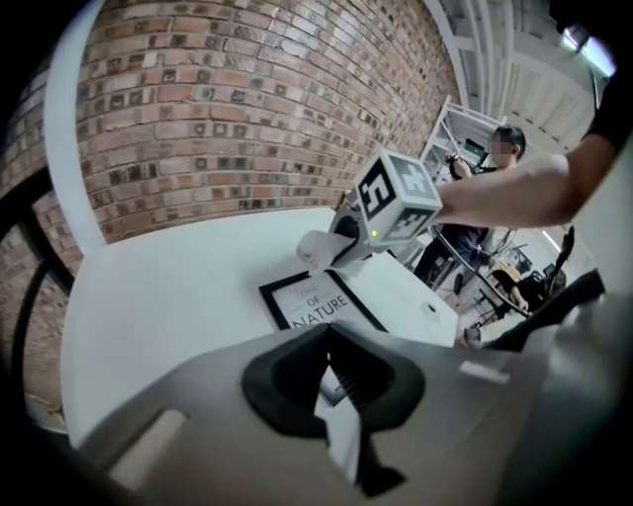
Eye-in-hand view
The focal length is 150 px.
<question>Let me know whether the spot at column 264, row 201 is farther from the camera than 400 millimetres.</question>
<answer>Yes</answer>
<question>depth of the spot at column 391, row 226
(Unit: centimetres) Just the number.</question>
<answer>13.2</answer>
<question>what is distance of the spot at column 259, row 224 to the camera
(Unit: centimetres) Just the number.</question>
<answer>37.1</answer>
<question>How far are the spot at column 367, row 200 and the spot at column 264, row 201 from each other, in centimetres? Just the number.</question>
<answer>61.6</answer>
